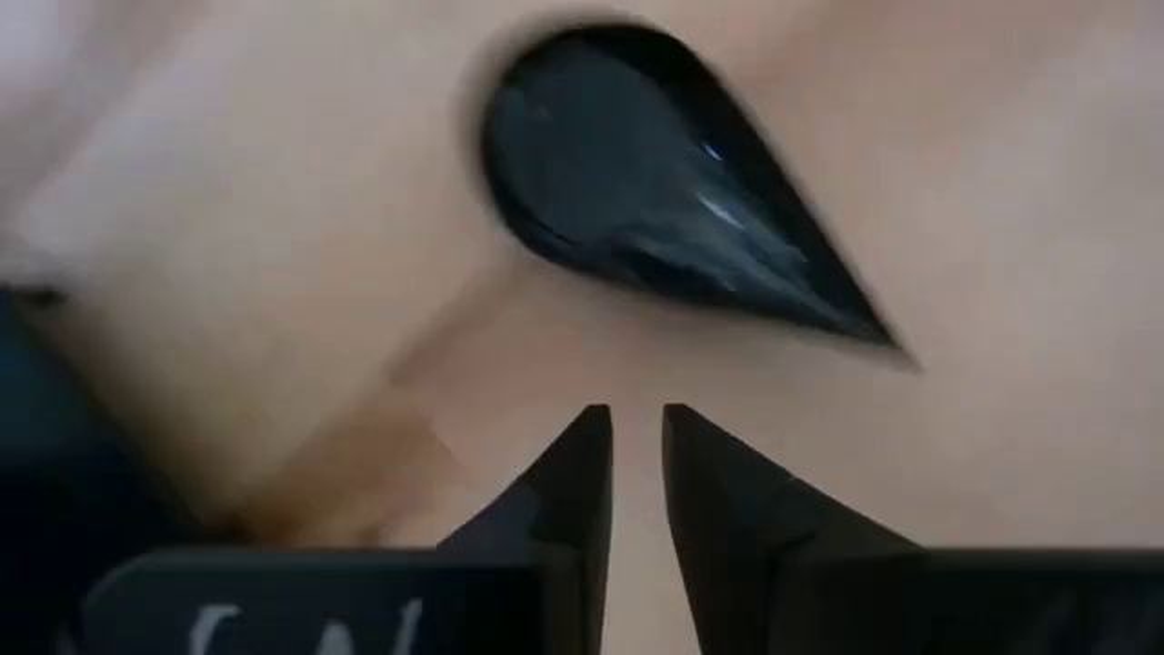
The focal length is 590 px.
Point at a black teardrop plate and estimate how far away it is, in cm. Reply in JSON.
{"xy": [641, 184], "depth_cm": 11.5}
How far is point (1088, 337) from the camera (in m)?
0.12
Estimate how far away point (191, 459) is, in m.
0.15
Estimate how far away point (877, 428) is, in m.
0.13
